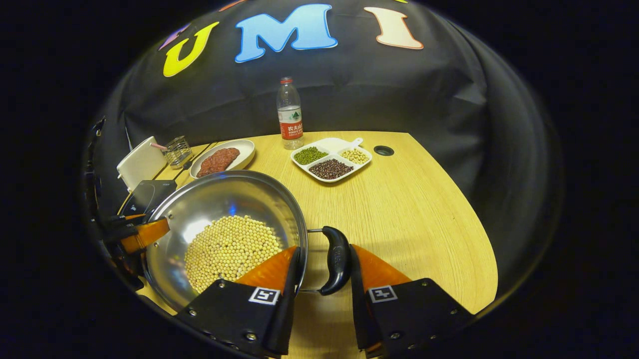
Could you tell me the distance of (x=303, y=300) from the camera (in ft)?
0.46

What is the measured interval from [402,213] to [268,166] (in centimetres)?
31.1

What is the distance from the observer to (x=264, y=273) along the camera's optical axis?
8.8 cm

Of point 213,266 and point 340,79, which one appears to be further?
point 340,79

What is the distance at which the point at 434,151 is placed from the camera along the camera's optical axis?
47.5 centimetres

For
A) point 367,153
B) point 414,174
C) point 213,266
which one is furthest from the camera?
point 367,153

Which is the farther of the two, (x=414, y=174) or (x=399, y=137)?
(x=399, y=137)

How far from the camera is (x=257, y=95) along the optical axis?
1.395 feet

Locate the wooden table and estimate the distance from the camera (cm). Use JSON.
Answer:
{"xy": [424, 214], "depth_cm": 21.9}

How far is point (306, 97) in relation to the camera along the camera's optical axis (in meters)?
0.43

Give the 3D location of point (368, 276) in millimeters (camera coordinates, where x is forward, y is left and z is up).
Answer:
(82, -31, -68)

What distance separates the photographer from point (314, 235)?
21.7 cm

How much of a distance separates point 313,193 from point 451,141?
1.767 feet

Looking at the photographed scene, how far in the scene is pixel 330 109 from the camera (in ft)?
1.50

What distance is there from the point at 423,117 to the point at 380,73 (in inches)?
8.52

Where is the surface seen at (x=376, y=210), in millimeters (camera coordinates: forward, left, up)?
(242, -89, -49)

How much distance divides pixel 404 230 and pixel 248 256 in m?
0.22

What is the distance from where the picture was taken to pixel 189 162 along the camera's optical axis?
401 mm
